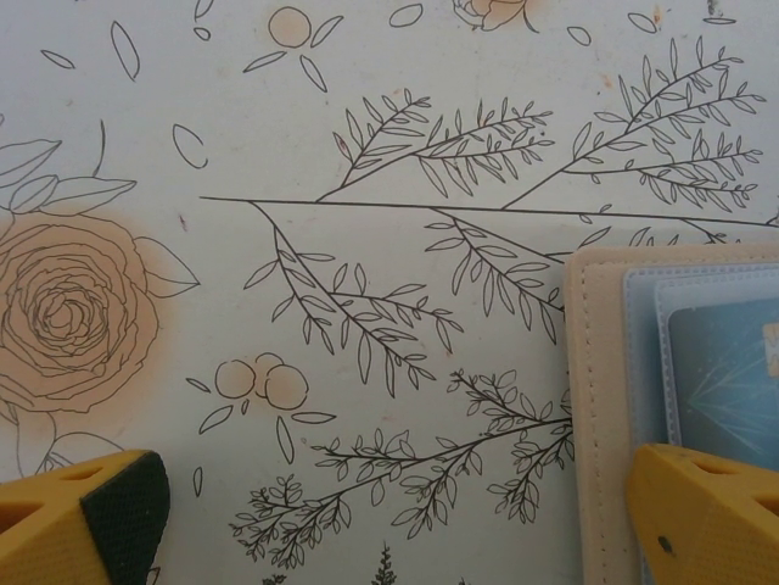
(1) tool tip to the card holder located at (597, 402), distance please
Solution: about 43 millimetres
